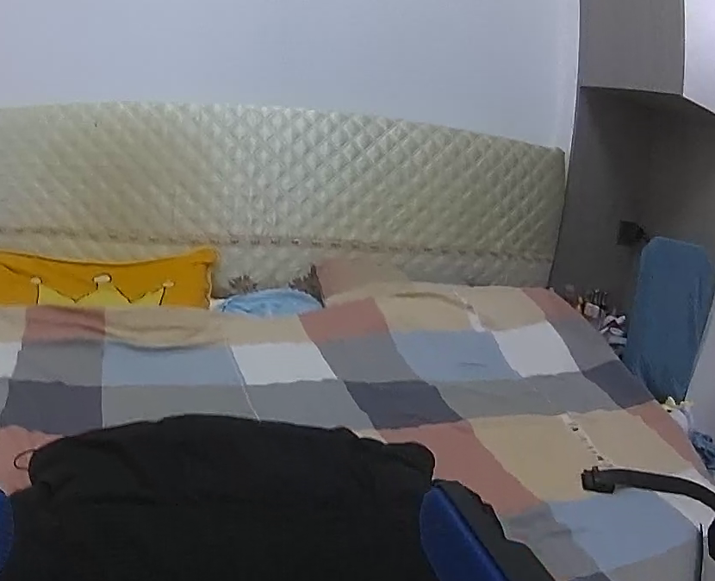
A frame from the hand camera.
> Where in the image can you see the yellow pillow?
<88, 283>
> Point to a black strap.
<648, 480>
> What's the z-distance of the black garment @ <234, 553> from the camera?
0.388 m
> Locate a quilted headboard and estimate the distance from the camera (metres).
<269, 201>, 1.410 m
